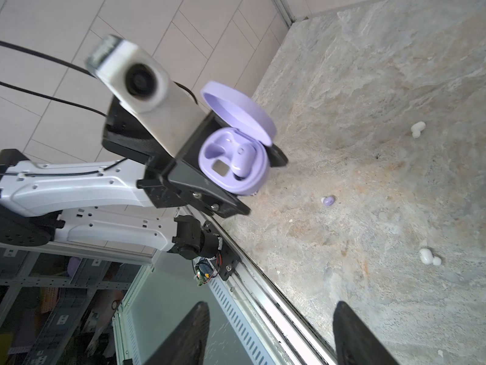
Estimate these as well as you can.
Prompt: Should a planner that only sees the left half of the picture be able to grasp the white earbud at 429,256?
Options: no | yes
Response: no

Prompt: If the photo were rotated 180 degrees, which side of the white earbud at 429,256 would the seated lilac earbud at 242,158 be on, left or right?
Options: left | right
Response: right

